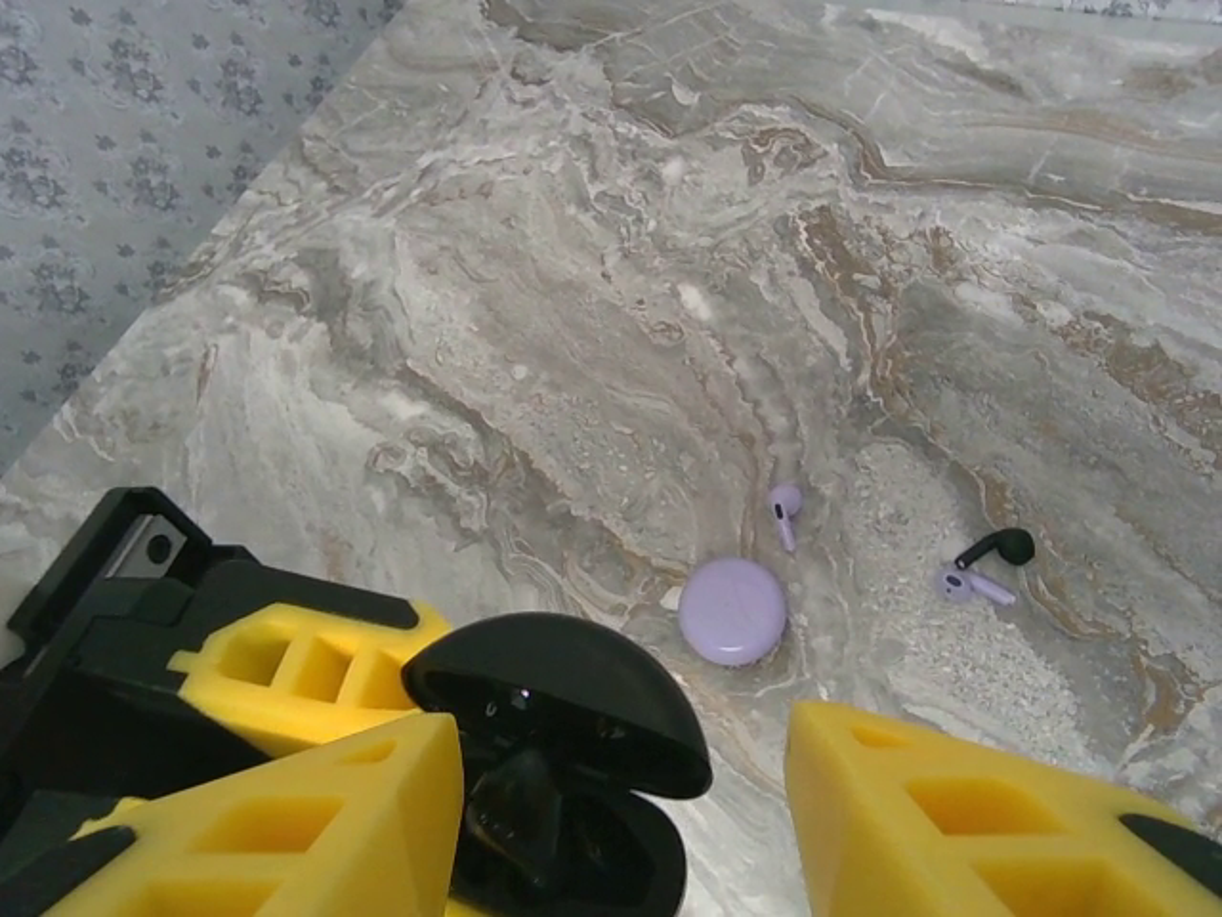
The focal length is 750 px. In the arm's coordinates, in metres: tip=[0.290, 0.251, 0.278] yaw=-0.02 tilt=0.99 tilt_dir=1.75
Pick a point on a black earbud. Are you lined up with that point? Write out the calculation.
Black earbud: pixel (997, 541)
Where the gripper would land if lowered vertically: (642, 750)
Gap right in the picture ~ 0.100 m
Gap up in the picture ~ 0.110 m
Picture right, in the arm's axes = (cos(yaw), sin(yaw)) = (cos(-0.02), sin(-0.02)) = (1.000, -0.020)
Picture up, in the arm's axes = (-sin(yaw), cos(yaw)) = (0.020, 1.000)
Move = gap right * picture right + gap up * picture up = 0.100 * (1.000, -0.020) + 0.110 * (0.020, 1.000) = (0.102, 0.108) m
Target = tip + move = (0.290, 0.251) + (0.102, 0.108) = (0.392, 0.359) m
Distance to move = sqrt(0.102**2 + 0.108**2) = 0.149 m
Lined up (within 0.02 m)? 0.149 >= 0.02, so no
